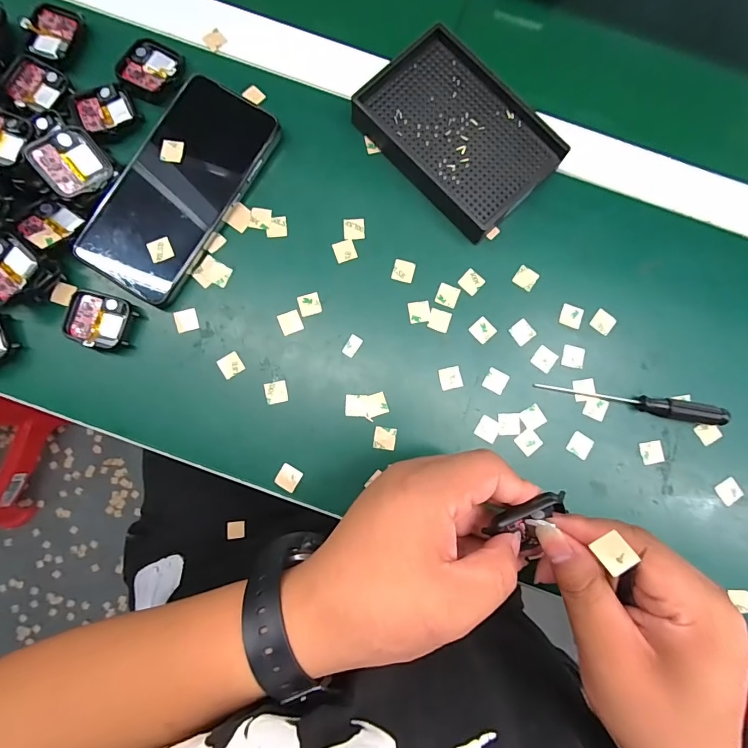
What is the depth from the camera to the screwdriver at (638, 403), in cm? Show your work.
Edges: (532, 386), (730, 418)
True size across the view ≈ 14.2 cm
Size in pixels = √((730 - 532)² + (418 - 386)²) = 201 px
Focal length ≈ 410 px
Distance from the camera = focal length · true size / size in pixels = 410 · 14.2 / 201 = 29.0 cm
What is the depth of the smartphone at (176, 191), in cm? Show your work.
Edges: (242, 97), (113, 282)
True size across the view ≈ 16.4 cm
Size in pixels = √((242 - 113)² + (282 - 97)²) = 226 px
Distance from the camera = focal length · true size / size in pixels = 410 · 16.4 / 226 = 29.8 cm
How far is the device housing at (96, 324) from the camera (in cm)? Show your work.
Edges: (66, 312), (130, 330)
True size across the view ≈ 4.7 cm
Size in pixels = √((130 - 66)² + (330 - 312)²) = 66 px
Distance from the camera = focal length · true size / size in pixels = 410 · 4.7 / 66 = 29.2 cm
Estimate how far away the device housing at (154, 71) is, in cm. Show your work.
Edges: (123, 55), (177, 86)
True size across the view ≈ 4.7 cm
Size in pixels = √((177 - 123)² + (86 - 55)²) = 62 px
Distance from the camera = focal length · true size / size in pixels = 410 · 4.7 / 62 = 31.1 cm
